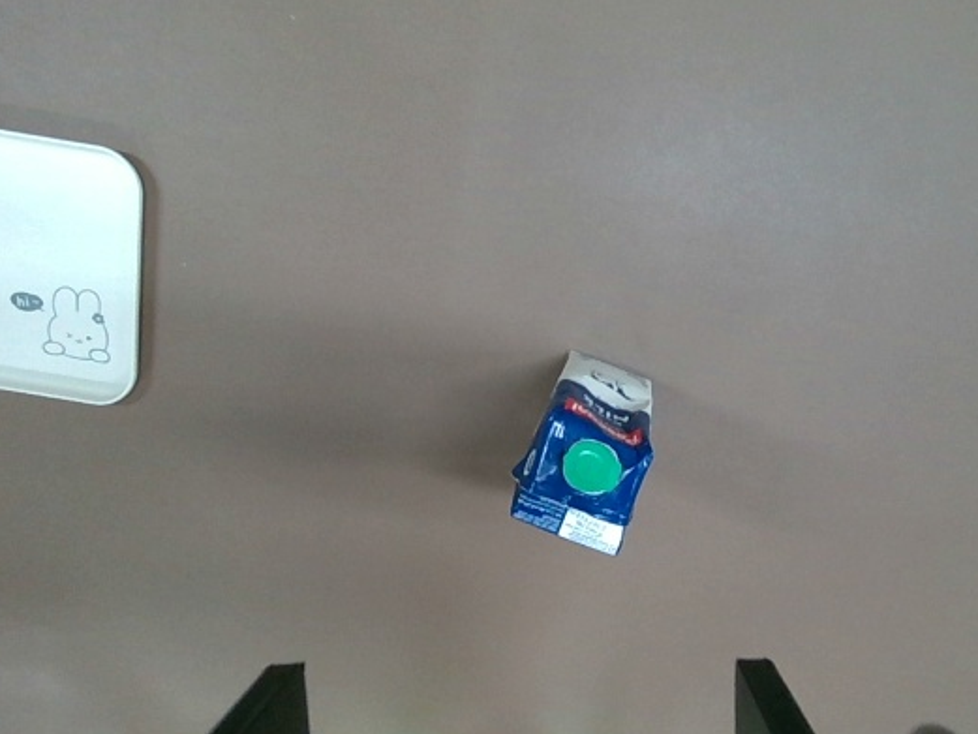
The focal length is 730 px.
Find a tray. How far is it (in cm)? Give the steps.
Position in the image: (49, 265)
Edge pixels: (54, 139), (54, 398)
Size in the image = 398 - 139 = 259 px
Real size ≈ 22.3 cm
Depth = focal length × real size / size in the image = 730 × 22.3 / 259 = 62.9 cm
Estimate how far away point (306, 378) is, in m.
0.643
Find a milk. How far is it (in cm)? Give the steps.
Position in the image: (584, 453)
Edge pixels: (535, 432), (647, 472)
Size in the image = √((647 - 535)² + (472 - 432)²) = 119 px
Real size ≈ 7.4 cm
Depth = focal length × real size / size in the image = 730 × 7.4 / 119 = 45.4 cm
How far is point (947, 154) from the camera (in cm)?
58.1
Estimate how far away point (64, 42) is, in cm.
58.5
